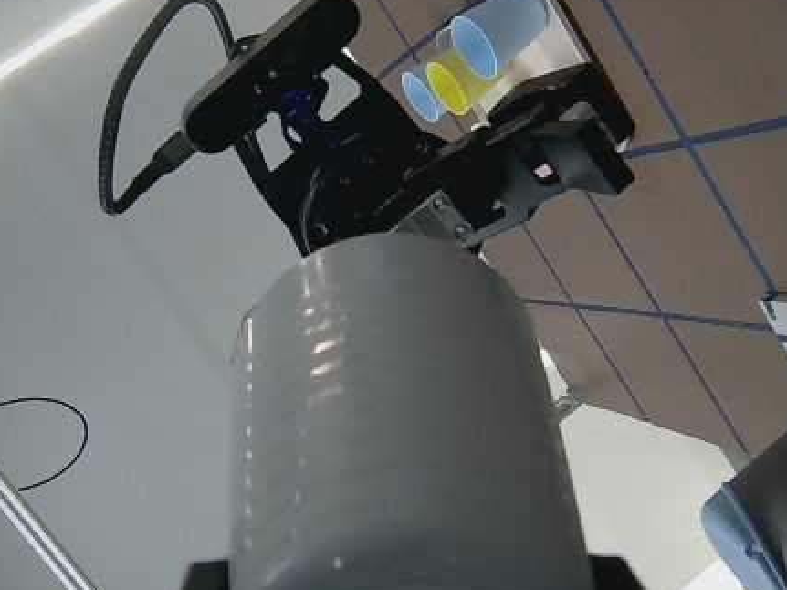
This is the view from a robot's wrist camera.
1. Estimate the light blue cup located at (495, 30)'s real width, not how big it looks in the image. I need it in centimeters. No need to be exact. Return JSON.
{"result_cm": 7}
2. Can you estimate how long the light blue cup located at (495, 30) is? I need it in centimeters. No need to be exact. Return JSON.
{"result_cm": 10}
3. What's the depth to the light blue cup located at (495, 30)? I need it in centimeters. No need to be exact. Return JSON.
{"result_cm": 89}
